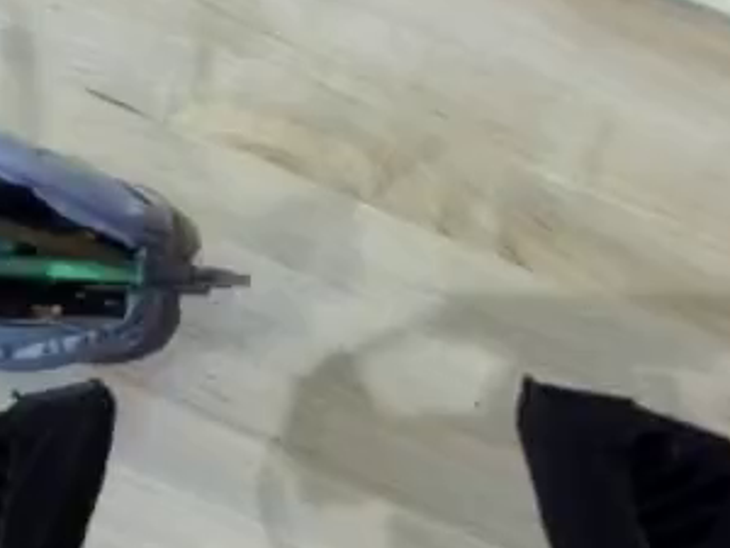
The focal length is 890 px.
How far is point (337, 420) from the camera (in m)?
0.463
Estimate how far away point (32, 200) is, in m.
0.432
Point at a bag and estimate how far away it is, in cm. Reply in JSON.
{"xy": [20, 322], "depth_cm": 42.6}
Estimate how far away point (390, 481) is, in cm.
46.1
